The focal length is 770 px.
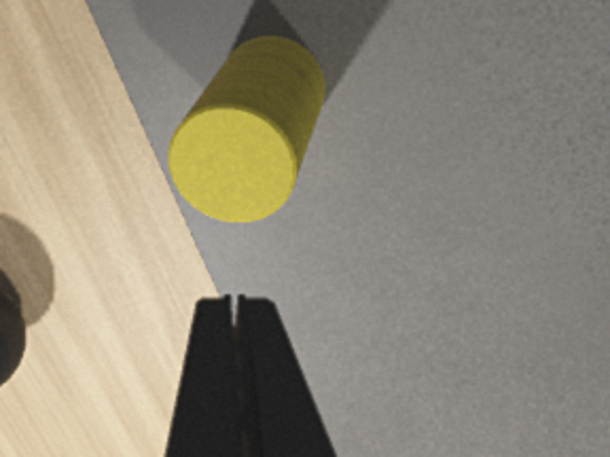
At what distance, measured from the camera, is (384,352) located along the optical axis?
28.2 cm

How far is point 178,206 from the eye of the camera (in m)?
0.263

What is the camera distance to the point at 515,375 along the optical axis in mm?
278

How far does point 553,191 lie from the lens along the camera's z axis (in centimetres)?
24.2

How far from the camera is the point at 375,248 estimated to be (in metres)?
0.261
